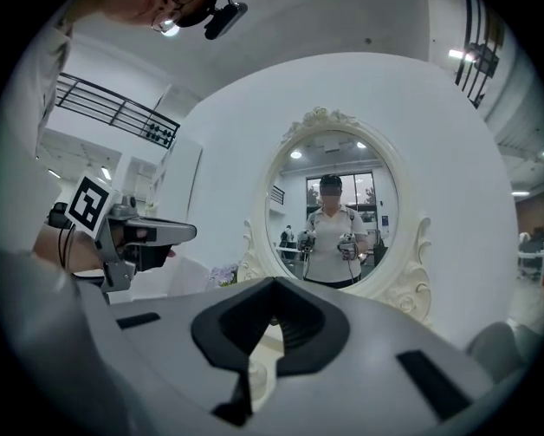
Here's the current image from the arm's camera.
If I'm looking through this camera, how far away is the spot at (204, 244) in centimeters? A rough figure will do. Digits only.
77

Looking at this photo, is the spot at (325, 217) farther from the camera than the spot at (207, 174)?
No

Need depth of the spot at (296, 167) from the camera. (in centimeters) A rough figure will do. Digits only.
49

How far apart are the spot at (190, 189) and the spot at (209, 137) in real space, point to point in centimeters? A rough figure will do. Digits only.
53

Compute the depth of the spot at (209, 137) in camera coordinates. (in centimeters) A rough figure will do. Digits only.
105

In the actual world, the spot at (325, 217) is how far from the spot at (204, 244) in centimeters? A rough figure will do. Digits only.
71

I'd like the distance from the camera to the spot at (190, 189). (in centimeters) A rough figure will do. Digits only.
101

